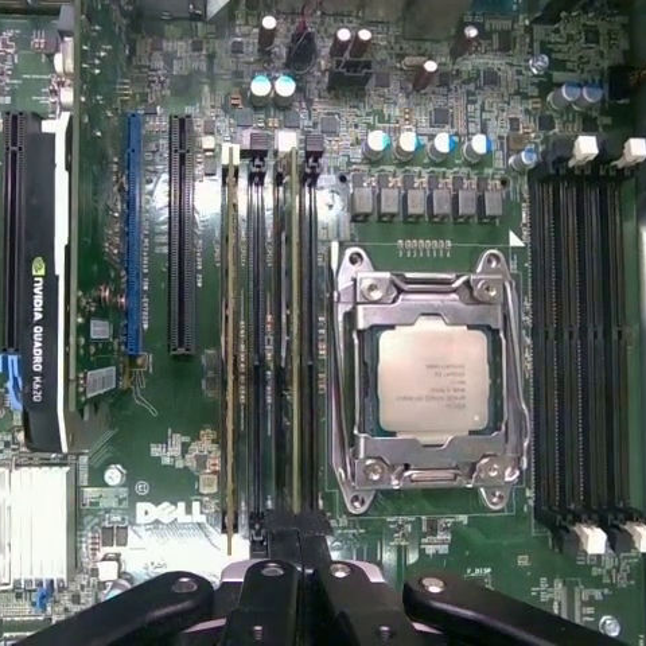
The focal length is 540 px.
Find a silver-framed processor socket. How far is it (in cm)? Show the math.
Location: (432, 378)
Edge pixels: (329, 378), (522, 373)
Size in the image = √((522 - 329)² + (378 - 373)²) = 193 px
Actual size ≈ 7.6 cm
Depth = focal length · actual size / size in the image = 540 · 7.6 / 193 = 21.3 cm
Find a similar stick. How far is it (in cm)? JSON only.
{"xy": [230, 338], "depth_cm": 20.4}
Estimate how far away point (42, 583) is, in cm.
19.7
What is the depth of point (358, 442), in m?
0.20
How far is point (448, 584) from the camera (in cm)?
10.1
